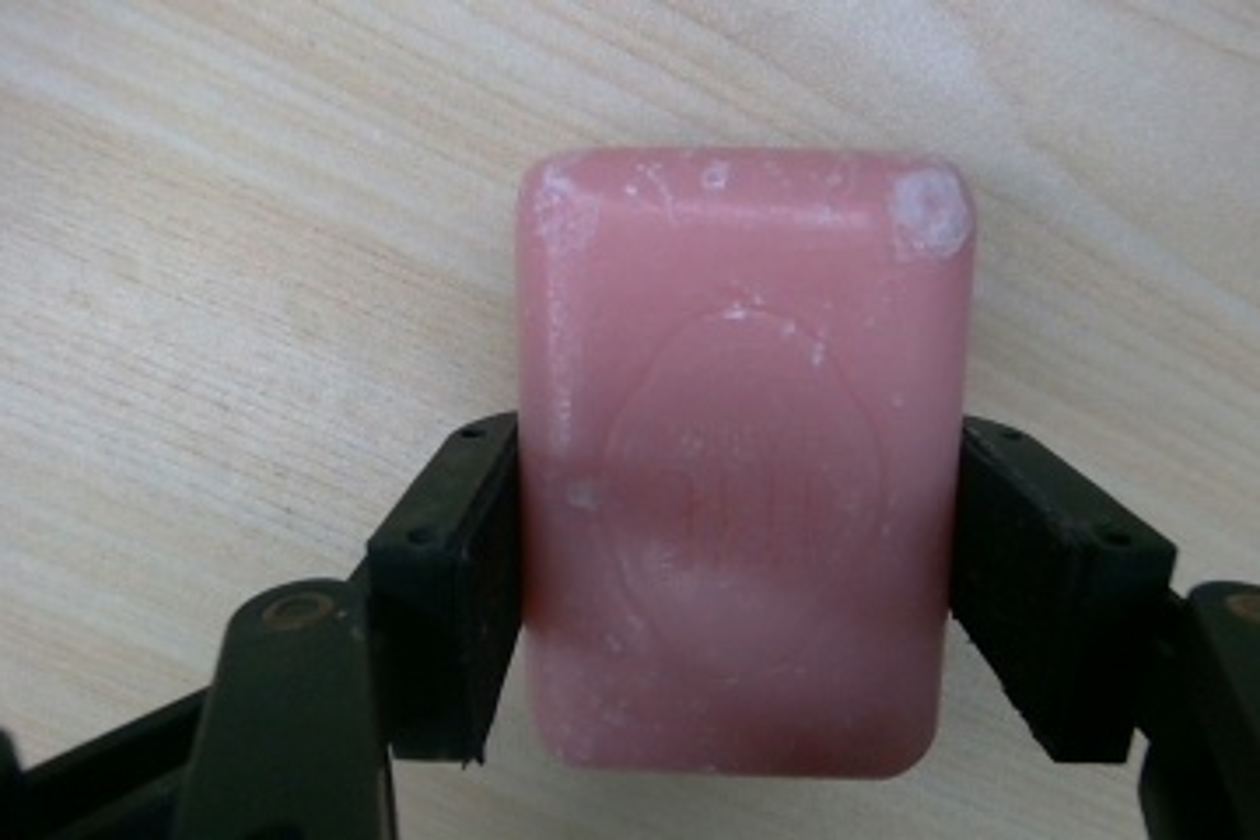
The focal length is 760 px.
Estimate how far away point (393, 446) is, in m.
0.125
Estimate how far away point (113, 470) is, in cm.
12.6
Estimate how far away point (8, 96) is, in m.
0.115
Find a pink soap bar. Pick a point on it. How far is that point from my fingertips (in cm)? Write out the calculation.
Where the fingertips would meet: at (726, 478), depth ~ 11.2 cm
Pink soap bar: at (743, 463), depth ~ 7.9 cm
Ahead = object depth - fingertip depth = 7.9 - 11.2 = -3.3 cm
Right of the fingertips ~ -0.1 cm
Down from the fingertips ~ -0.4 cm
Straight-line distance = sqrt(ahead**2 + right**2 + down**2) = sqrt((-3.3)**2 + (-0.1)**2 + (-0.4)**2) = 3.3 cm
